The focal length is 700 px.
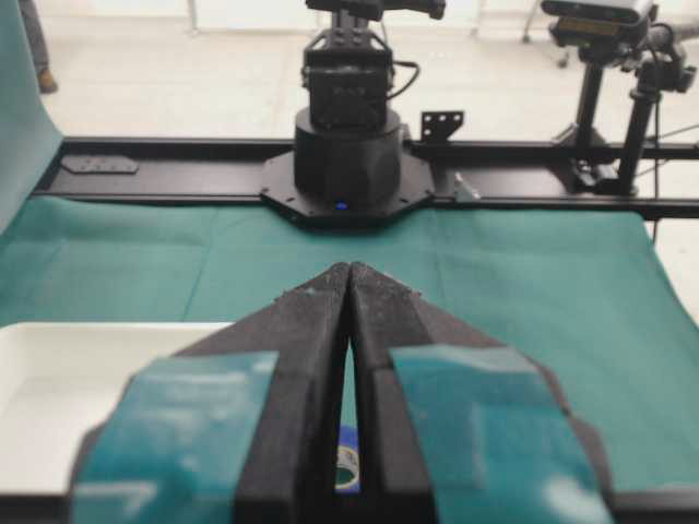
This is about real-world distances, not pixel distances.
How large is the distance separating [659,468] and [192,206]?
577mm

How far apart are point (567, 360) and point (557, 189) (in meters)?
0.35

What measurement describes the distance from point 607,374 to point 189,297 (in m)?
0.39

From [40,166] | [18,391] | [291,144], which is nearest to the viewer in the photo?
[18,391]

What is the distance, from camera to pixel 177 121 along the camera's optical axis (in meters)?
3.35

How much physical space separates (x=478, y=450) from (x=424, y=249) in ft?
2.25

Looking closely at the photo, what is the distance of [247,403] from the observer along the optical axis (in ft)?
0.30

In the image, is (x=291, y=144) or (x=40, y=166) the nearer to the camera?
(x=40, y=166)

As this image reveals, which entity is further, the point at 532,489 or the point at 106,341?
the point at 106,341

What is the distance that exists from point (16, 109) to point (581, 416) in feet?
2.35

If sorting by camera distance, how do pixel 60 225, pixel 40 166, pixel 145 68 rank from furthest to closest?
pixel 145 68, pixel 40 166, pixel 60 225

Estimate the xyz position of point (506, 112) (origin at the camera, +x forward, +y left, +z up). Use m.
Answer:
(3.405, -0.817, 0.704)

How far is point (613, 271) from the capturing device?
73.7 centimetres

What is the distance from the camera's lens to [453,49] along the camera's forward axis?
4386 mm

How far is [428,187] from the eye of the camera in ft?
2.81

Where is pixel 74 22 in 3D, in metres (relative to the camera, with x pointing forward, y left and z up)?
(5.033, 1.926, 1.704)

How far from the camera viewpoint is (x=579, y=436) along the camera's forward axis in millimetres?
85

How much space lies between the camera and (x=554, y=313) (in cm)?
66.9

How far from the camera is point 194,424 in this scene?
83 mm

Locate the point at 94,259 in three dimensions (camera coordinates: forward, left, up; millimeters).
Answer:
(741, 262, -3)

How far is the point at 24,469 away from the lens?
494 mm

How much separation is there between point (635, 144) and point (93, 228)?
668mm
